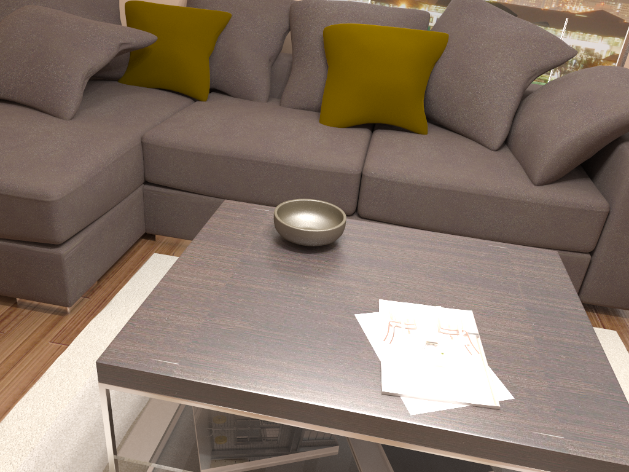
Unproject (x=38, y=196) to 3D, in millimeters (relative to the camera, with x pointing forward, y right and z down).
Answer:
(1873, -949, -134)

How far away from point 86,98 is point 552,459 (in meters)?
2.53

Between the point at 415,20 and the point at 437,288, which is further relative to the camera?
the point at 415,20

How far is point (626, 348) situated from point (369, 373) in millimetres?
1616

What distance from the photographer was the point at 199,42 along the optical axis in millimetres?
2972

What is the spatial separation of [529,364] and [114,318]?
5.05 feet

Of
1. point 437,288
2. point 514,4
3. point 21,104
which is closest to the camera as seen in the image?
point 437,288

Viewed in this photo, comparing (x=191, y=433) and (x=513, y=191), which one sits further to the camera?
(x=513, y=191)

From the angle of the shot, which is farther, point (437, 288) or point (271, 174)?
point (271, 174)

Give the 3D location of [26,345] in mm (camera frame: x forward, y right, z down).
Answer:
(1957, -1034, 392)

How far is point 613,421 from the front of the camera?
3.62 ft

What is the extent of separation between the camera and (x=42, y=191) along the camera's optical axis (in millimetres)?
1875

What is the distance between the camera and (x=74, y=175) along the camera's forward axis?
6.56 feet

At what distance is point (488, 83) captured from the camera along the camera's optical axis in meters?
2.56

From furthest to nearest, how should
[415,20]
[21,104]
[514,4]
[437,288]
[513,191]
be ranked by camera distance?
[514,4], [415,20], [21,104], [513,191], [437,288]

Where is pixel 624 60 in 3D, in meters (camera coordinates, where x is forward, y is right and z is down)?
(3.28, 1.86, -1.05)

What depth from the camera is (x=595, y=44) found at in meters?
3.28

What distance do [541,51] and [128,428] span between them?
233 centimetres

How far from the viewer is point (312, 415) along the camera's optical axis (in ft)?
3.57

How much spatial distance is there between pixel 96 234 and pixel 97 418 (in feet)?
2.55

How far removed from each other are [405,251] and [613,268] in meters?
1.20

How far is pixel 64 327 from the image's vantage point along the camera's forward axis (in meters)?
2.06

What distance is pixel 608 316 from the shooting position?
2.46 metres
